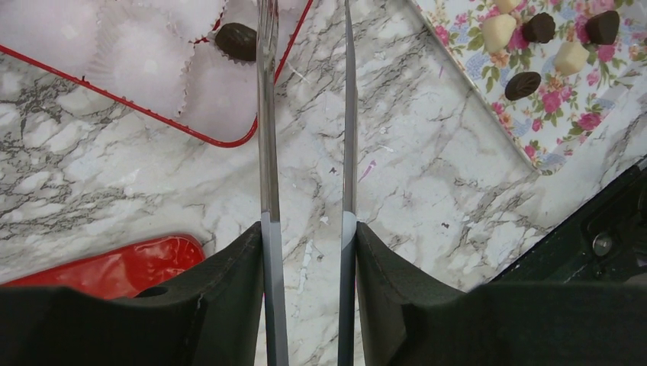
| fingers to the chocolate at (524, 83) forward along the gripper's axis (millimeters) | 207 |
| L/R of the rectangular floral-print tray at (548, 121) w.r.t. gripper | right |
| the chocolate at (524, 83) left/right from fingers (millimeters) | 207 right |
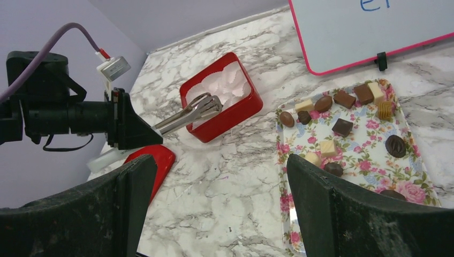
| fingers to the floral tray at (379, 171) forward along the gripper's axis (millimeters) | 99 |
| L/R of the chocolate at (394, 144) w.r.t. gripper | right |
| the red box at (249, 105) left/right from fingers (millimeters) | 54 right |
